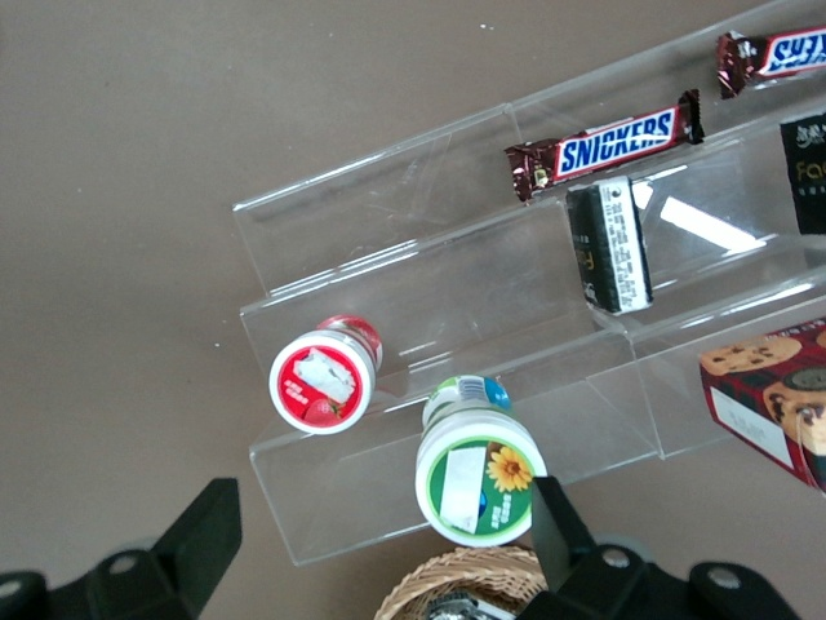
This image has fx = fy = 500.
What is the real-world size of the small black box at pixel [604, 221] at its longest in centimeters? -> The object referred to as the small black box at pixel [604, 221] is roughly 7.4 cm long.
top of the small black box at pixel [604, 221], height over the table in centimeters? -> Measured up from the table, the highest point of the small black box at pixel [604, 221] is at 14.5 cm.
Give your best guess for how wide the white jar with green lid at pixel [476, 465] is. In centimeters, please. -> Width-wise, the white jar with green lid at pixel [476, 465] comes in at 5.2 cm.
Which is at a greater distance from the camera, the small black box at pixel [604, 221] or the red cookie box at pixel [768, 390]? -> Ranking the small black box at pixel [604, 221] and the red cookie box at pixel [768, 390] by depth, the farther comes out as the small black box.
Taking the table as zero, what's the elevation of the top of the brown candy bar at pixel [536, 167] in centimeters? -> The top of the brown candy bar at pixel [536, 167] is 5.1 cm above the table.
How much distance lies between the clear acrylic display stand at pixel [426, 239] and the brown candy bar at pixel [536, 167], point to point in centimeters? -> The segment joining the clear acrylic display stand at pixel [426, 239] and the brown candy bar at pixel [536, 167] has a length of 10.5 cm.
